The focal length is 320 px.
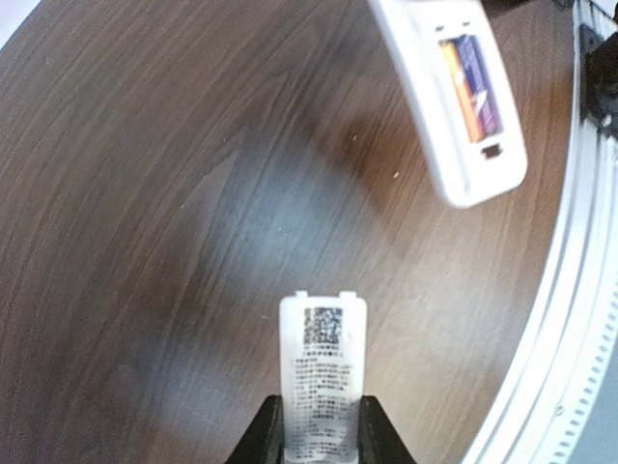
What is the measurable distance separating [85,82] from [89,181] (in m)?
0.113

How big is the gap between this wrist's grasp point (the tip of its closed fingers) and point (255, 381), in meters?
0.132

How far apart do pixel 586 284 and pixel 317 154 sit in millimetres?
274

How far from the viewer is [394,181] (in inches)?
9.27

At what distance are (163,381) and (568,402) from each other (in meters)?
0.347

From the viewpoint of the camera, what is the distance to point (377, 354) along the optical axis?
0.216 m

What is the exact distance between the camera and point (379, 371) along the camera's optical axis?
21.4 cm

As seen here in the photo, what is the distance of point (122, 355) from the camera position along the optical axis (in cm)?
20.6

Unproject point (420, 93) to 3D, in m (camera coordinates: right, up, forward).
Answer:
(0.041, 0.059, 0.116)

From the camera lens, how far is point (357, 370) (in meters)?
0.085

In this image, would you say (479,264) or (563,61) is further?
(563,61)

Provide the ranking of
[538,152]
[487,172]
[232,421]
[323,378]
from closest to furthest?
[323,378]
[487,172]
[232,421]
[538,152]

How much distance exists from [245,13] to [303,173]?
0.597 feet

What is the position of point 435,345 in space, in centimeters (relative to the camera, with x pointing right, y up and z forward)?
(8.7, -7.6, 21.9)

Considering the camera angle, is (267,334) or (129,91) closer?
(267,334)

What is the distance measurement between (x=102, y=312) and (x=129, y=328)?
27 mm

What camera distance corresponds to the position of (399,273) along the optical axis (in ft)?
0.740

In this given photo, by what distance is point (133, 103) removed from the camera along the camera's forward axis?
0.773 feet

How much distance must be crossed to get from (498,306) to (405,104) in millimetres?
180

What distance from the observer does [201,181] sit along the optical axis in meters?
0.228

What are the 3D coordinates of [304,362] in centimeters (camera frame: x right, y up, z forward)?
(-0.3, -3.3, 8.5)

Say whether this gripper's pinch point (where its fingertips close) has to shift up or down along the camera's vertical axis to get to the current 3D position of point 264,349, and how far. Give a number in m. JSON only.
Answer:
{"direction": "down", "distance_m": 0.021}

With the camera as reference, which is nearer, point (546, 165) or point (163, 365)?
point (163, 365)

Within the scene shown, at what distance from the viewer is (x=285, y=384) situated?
8.6 centimetres

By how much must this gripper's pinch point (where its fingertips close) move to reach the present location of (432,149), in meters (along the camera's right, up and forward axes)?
(0.046, 0.091, 0.033)

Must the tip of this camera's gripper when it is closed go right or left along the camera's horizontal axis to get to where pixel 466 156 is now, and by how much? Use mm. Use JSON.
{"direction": "right", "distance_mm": 60}

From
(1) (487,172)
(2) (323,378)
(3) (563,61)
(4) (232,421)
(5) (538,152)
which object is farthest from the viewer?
(3) (563,61)
